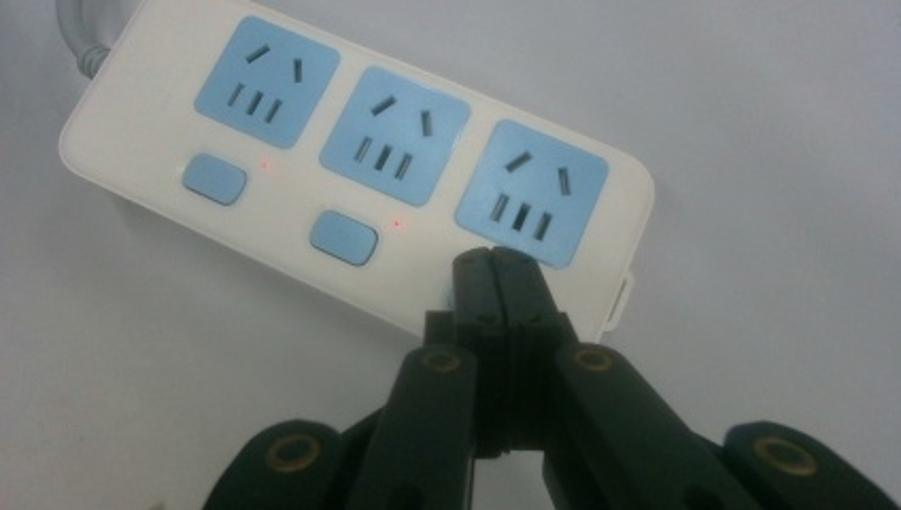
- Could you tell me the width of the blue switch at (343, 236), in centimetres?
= 1.2
